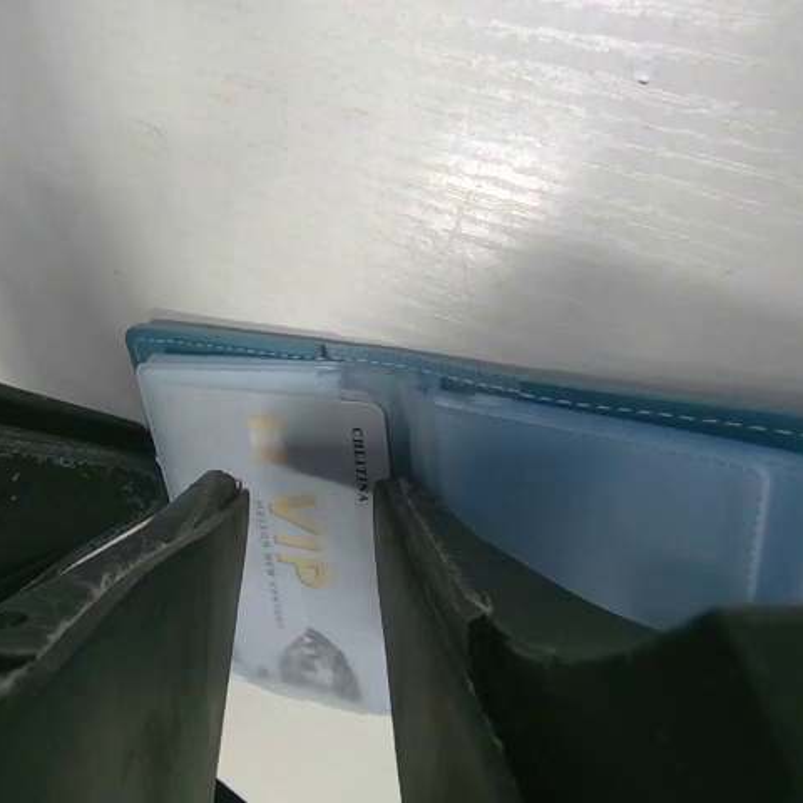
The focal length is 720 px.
Q1. Where along the depth axis is the whitish VIP card @ x=300, y=444, counting from the camera?
A1. 6.0 inches

